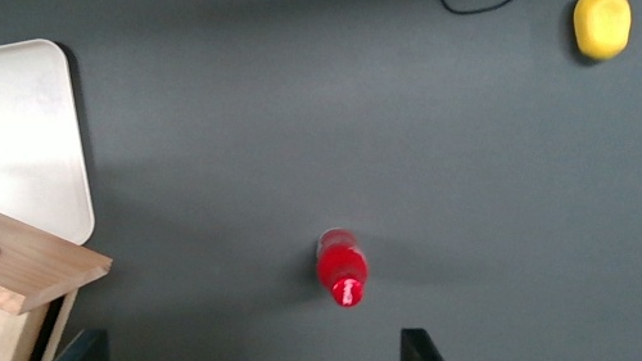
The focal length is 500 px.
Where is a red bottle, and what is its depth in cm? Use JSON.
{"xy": [342, 261], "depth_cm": 48.4}
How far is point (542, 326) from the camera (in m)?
0.615
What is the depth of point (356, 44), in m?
0.609
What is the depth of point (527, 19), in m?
0.597
